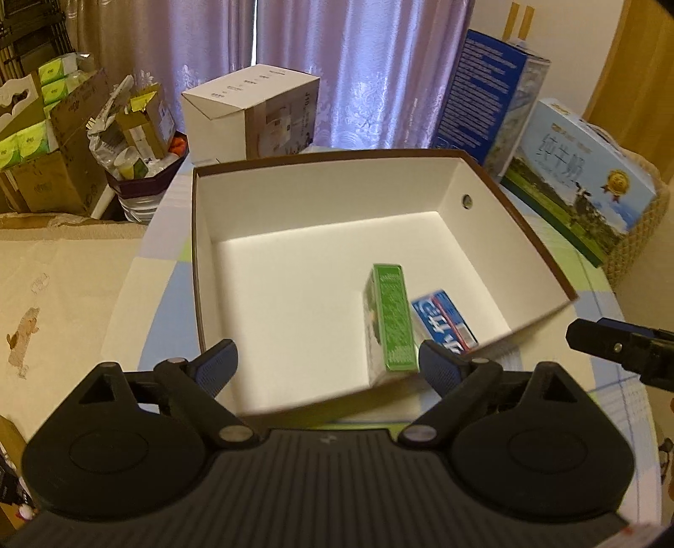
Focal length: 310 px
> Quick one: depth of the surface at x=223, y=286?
Somewhere near 342 mm.
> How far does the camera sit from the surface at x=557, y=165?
Maybe 436 mm.
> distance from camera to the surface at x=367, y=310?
Around 331 mm.
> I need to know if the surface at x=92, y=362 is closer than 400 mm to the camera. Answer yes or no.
no
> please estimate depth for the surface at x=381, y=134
Close to 1361 mm.
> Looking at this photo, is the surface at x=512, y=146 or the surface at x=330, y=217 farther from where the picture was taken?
It's the surface at x=512, y=146.
